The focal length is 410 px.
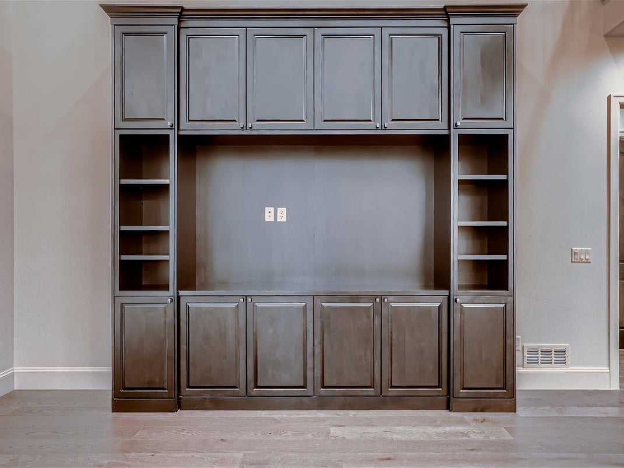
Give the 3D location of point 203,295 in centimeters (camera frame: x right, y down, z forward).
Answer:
(-76, 43, 284)

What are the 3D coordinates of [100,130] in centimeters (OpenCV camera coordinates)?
(-170, -83, 329)

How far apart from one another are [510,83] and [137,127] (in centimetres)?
259

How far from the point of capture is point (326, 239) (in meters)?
3.26

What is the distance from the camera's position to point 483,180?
117 inches

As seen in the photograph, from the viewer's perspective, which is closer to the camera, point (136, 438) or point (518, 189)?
point (136, 438)

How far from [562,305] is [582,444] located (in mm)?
1186

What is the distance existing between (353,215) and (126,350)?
1922 mm

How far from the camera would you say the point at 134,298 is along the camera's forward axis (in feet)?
9.28

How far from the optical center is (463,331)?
277 centimetres

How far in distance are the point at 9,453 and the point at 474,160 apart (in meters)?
3.58

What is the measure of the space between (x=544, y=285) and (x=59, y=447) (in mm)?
3508

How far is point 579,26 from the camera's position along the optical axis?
3.18 metres

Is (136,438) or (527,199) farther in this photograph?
(527,199)

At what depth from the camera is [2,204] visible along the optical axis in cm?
319

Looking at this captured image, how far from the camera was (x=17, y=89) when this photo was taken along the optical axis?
3.29 meters

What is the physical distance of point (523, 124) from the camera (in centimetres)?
319

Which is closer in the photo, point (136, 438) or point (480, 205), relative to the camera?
point (136, 438)

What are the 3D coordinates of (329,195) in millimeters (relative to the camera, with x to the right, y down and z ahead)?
(146, -311, 3257)

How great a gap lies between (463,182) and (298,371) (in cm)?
190

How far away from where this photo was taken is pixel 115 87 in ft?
9.20
